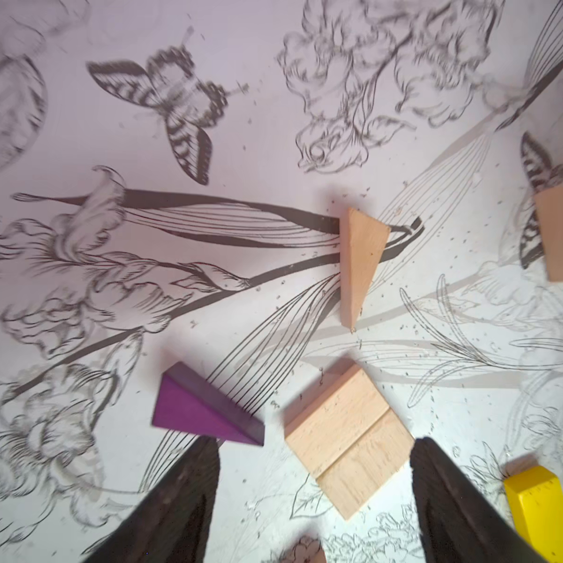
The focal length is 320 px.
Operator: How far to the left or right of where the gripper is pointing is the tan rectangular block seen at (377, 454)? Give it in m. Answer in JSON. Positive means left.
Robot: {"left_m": -0.035}
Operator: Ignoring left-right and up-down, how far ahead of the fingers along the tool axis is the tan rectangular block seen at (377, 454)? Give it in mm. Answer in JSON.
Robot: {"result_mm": 60}
